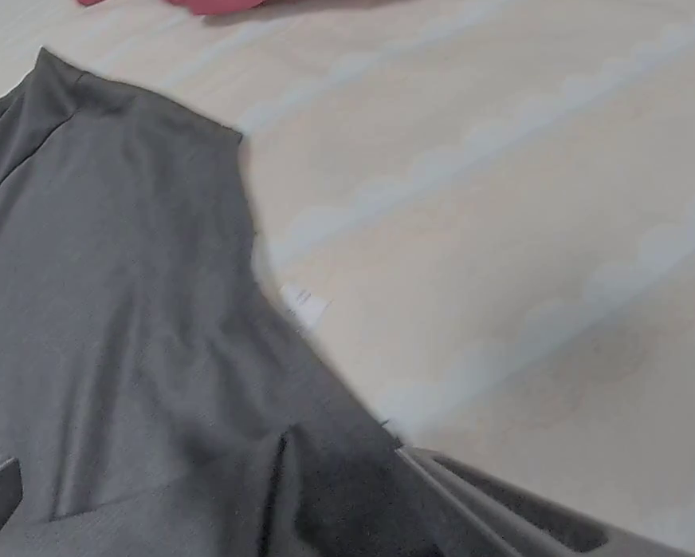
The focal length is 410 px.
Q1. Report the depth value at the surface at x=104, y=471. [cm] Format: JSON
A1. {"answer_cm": 12.7}

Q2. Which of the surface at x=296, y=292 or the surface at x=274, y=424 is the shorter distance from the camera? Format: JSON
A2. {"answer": "surface at x=274, y=424"}

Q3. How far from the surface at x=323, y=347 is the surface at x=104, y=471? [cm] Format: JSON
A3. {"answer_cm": 9.4}

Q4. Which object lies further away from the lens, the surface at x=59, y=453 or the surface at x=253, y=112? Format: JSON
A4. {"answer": "surface at x=253, y=112"}

